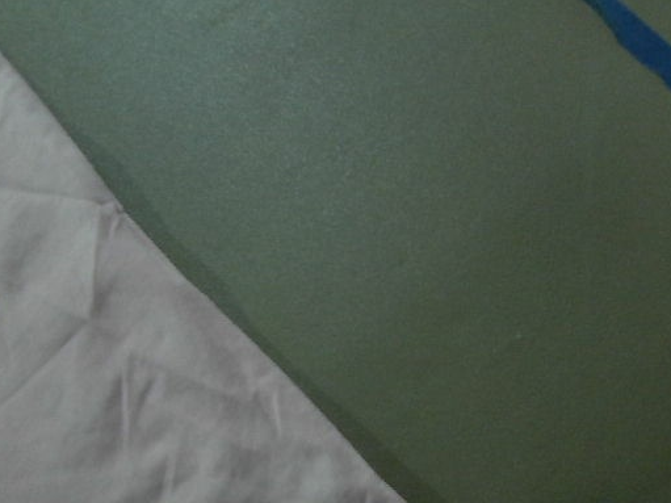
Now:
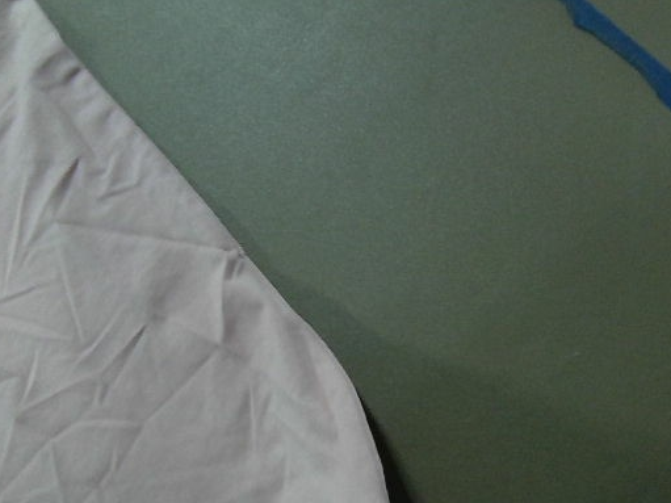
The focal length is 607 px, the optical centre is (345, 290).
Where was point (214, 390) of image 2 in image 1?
[78, 376]
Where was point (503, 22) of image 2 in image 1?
out of view
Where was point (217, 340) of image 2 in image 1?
[84, 315]
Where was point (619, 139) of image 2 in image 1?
[572, 86]
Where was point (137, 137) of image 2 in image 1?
[2, 70]
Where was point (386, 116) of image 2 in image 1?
[302, 53]
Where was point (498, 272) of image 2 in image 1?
[428, 237]
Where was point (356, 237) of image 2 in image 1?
[261, 193]
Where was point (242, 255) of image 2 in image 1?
[120, 210]
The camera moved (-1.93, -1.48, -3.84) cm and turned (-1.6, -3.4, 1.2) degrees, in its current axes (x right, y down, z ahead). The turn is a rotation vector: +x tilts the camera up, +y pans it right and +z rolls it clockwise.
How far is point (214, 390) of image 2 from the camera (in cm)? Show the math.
Match in image 1: (78, 376)
Lens distortion: small
Without the rotation = (78, 376) rotated by (1.6, 3.4, -1.2) degrees = (122, 362)
Disparity in x = 122 - 214 = -92 px
Pixels from centre = 122 - 345 = -223 px
Depth = (focal length × move right - pixels from centre × move ahead) / disparity = (607 × (-1.93) - (-223) × (-3.84)) / (-92) = (-1171.51 - 856.32) / (-92) = -2027.83 / (-92) = 22.0 cm
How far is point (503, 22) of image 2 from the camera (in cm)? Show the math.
Match in image 1: out of view, so can't triangulate
Estimated depth ≈ 22.9 cm
